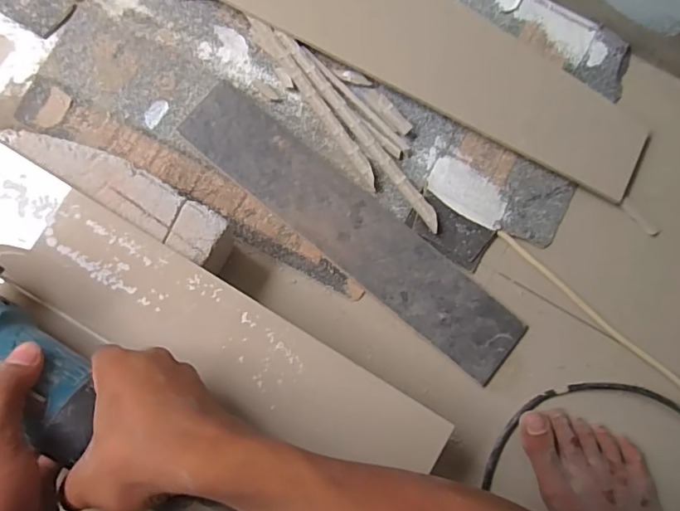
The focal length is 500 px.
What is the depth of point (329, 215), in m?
0.492
